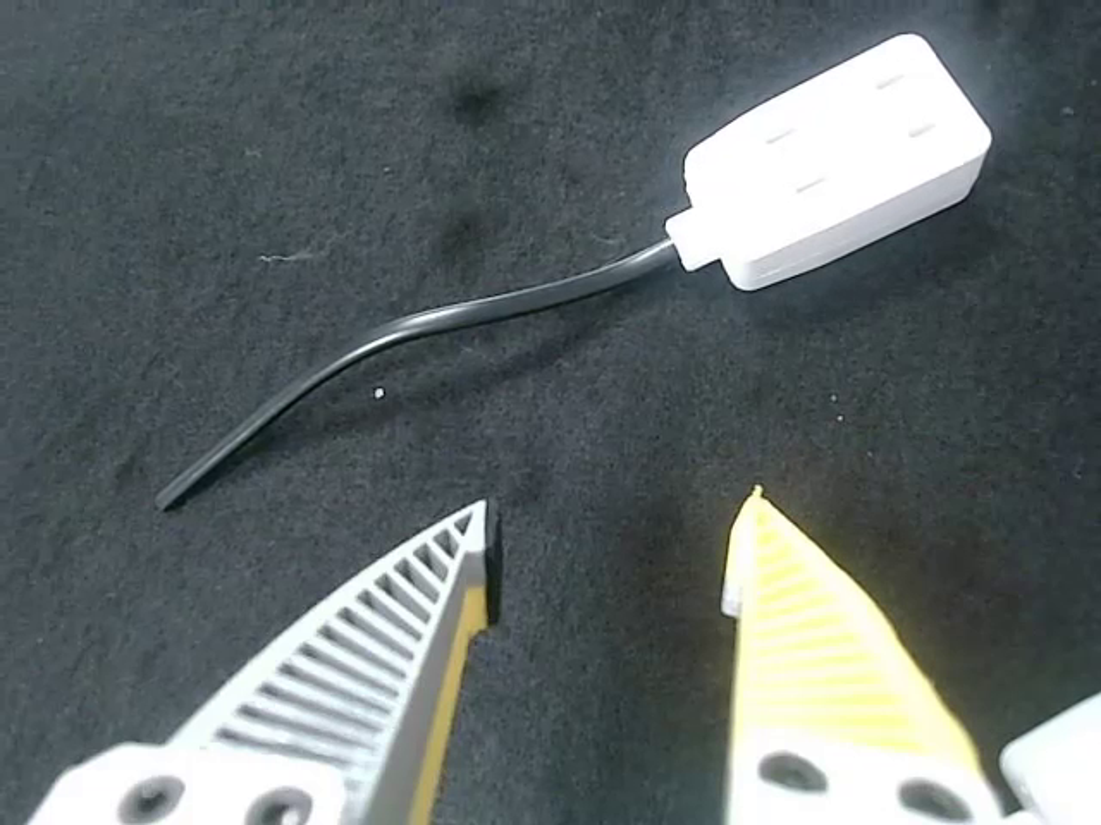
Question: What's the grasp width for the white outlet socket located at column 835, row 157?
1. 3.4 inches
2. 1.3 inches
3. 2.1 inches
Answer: 2. 1.3 inches

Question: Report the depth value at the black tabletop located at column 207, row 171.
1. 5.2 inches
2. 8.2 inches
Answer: 2. 8.2 inches

